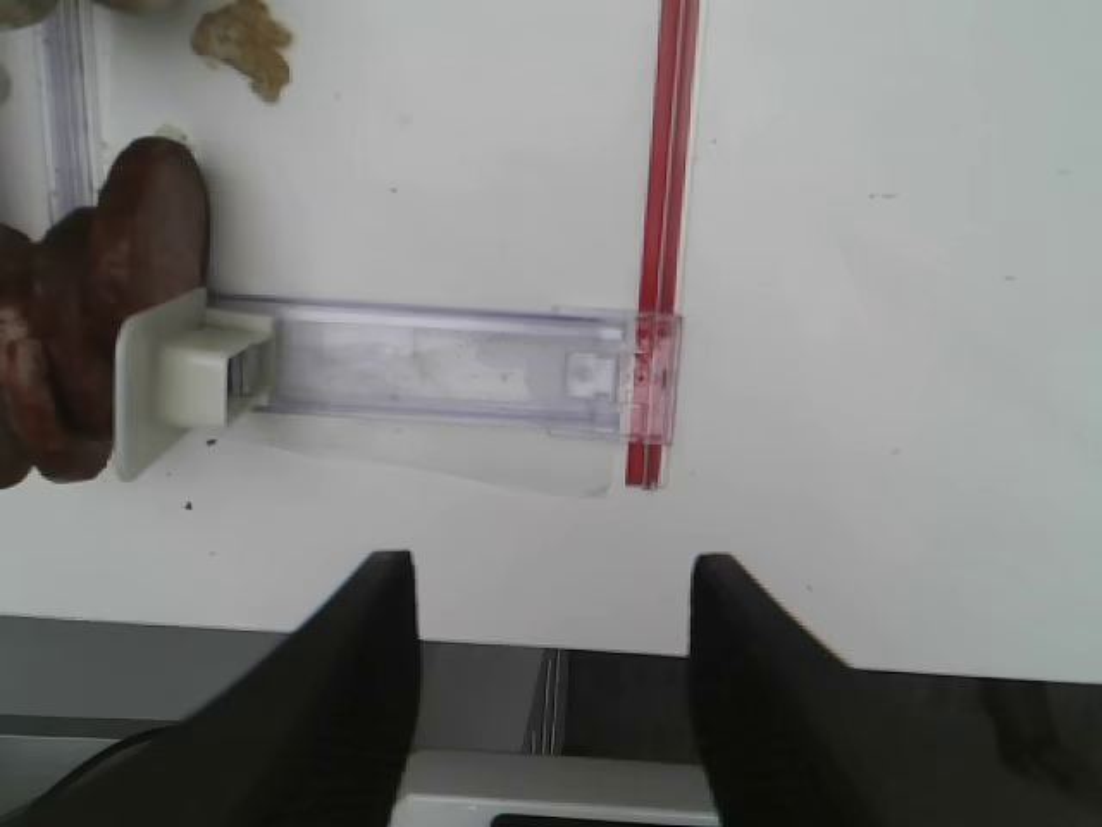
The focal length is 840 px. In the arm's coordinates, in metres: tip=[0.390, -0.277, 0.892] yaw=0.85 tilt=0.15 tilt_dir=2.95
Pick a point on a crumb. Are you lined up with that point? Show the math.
Crumb: at (238, 35)
Going straight down, the gripper lands at: (584, 388)
Error right in the image ≈ -0.093 m
Error up in the image ≈ 0.095 m
Image right, in the arm's axes = (cos(yaw), sin(yaw)) = (cos(0.85), sin(0.85)) = (0.660, 0.751)
Image up, in the arm's axes = (-sin(yaw), cos(yaw)) = (-0.751, 0.660)
Move = error right × image right + error up × image up = -0.093 × (0.660, 0.751) + 0.095 × (-0.751, 0.660) = (-0.133, -0.007) m
New position = tip + move = (0.390, -0.277) + (-0.133, -0.007) = (0.257, -0.284) m
Length of the move = √((-0.133)² + (-0.007)²) = 0.133 m
Lined up (within 0.02 m)? 0.133 ≥ 0.02, so no
